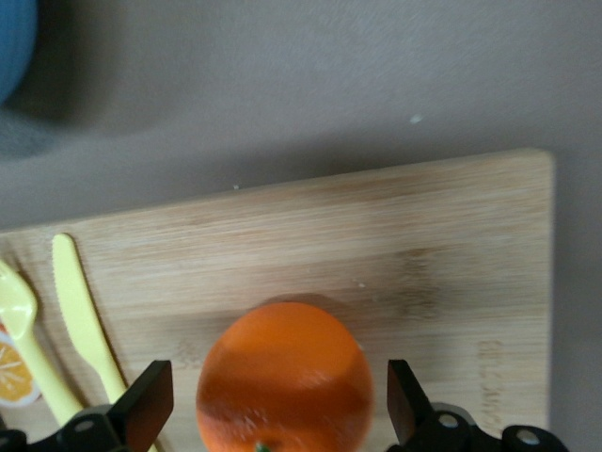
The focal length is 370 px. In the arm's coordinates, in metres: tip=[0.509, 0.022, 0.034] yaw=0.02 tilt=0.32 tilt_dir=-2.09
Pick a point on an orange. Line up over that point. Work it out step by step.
Orange: pixel (281, 378)
Spot straight below the gripper: (281, 367)
Gap right in the picture: about 0.006 m
Gap up in the picture: about 0.017 m (measured in the arm's xy plane; from this camera angle, the point appears below the landing spot)
Picture right, in the arm's axes = (cos(yaw), sin(yaw)) = (cos(0.02), sin(0.02)) = (1.000, 0.020)
Picture up, in the arm's axes = (-sin(yaw), cos(yaw)) = (-0.020, 1.000)
Move = gap right * picture right + gap up * picture up = 0.006 * (1.000, 0.020) + 0.017 * (-0.020, 1.000) = (0.006, 0.017) m
New position = tip + move = (0.509, 0.022) + (0.006, 0.017) = (0.515, 0.039) m
Length of the move = sqrt(0.006^2 + 0.017^2) = 0.018 m
Lined up already (within 0.02 m)? 0.018 < 0.02, so yes
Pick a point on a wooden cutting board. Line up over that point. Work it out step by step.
Wooden cutting board: pixel (375, 245)
Spot straight below the gripper: (281, 367)
Gap right in the picture: about 0.040 m
Gap up in the picture: about 0.051 m
Picture right, in the arm's axes = (cos(yaw), sin(yaw)) = (cos(0.02), sin(0.02)) = (1.000, 0.020)
Picture up, in the arm's axes = (-sin(yaw), cos(yaw)) = (-0.020, 1.000)
Move = gap right * picture right + gap up * picture up = 0.040 * (1.000, 0.020) + 0.051 * (-0.020, 1.000) = (0.039, 0.052) m
New position = tip + move = (0.509, 0.022) + (0.039, 0.052) = (0.548, 0.074) m
Length of the move = sqrt(0.039^2 + 0.052^2) = 0.065 m
Lined up already (within 0.02 m)? 0.065 >= 0.02, so no
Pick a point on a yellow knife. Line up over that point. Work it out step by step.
Yellow knife: pixel (85, 320)
Spot straight below the gripper: (281, 367)
Gap right in the picture: about -0.114 m
Gap up in the picture: about 0.002 m
Picture right, in the arm's axes = (cos(yaw), sin(yaw)) = (cos(0.02), sin(0.02)) = (1.000, 0.020)
Picture up, in the arm's axes = (-sin(yaw), cos(yaw)) = (-0.020, 1.000)
Move = gap right * picture right + gap up * picture up = -0.114 * (1.000, 0.020) + 0.002 * (-0.020, 1.000) = (-0.114, 0.000) m
New position = tip + move = (0.509, 0.022) + (-0.114, 0.000) = (0.395, 0.022) m
Length of the move = sqrt((-0.114)^2 + 0.000^2) = 0.114 m
Lined up already (within 0.02 m)? 0.114 >= 0.02, so no
